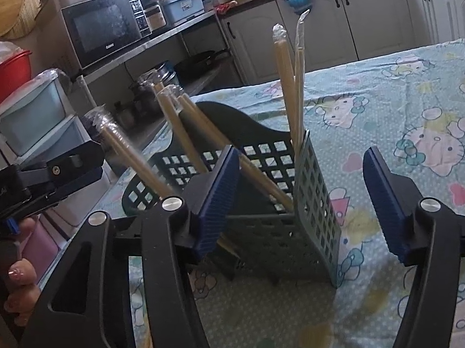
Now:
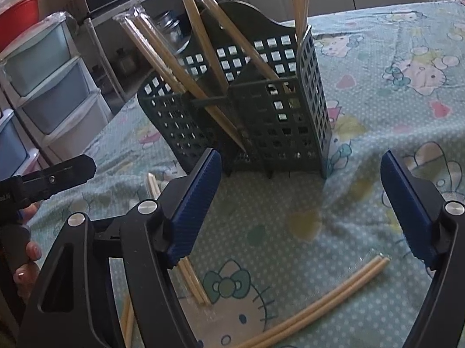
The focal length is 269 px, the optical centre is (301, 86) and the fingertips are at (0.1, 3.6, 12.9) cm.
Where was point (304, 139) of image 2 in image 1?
[308, 250]
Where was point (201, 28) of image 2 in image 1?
[181, 129]
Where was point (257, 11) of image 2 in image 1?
[243, 113]
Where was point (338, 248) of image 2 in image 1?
out of view
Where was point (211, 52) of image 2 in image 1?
[195, 155]
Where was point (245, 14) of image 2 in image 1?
[230, 116]
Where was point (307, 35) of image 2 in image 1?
[306, 142]
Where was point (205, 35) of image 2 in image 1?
[186, 138]
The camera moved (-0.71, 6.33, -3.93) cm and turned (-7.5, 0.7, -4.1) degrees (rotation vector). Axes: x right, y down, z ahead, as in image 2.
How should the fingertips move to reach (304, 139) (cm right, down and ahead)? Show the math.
Match in image 1: (308, 250)
Lens distortion: too large to triangulate
Depth ≈ 22.8 cm
Right of the camera = (x − centre x) × depth / focal length = (304 − 301) × 22.8 / 269 = 0.3 cm
Down from the camera = (y − centre y) × depth / focal length = (139 − 86) × 22.8 / 269 = 4.5 cm
Offset = (right, down, depth) − fingertips = (0.3, 4.5, 22.8) − (0.1, 3.6, 12.9) = (0.2, 0.9, 9.9) cm
Between the fingers? no
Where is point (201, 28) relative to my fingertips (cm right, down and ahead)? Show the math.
Match in image 1: (181, 129)
Lens distortion: too large to triangulate
Depth ≈ 26.0 cm
Right of the camera ≈ -10.3 cm
Down from the camera ≈ -6.0 cm
Offset = (right, down, depth) − fingertips = (-10.3, -6.0, 26.0) − (0.1, 3.6, 12.9) = (-10.4, -9.6, 13.1) cm
Between the fingers? no
